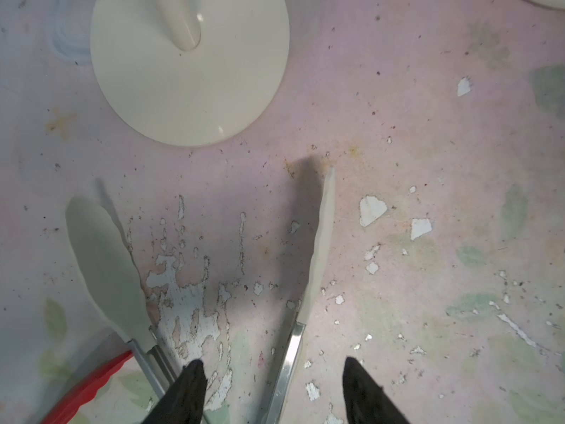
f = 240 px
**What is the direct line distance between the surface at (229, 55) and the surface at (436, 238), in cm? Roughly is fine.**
Roughly 18cm.

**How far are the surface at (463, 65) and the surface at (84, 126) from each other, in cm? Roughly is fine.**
It's about 27cm.

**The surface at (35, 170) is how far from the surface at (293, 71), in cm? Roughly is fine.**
About 20cm.

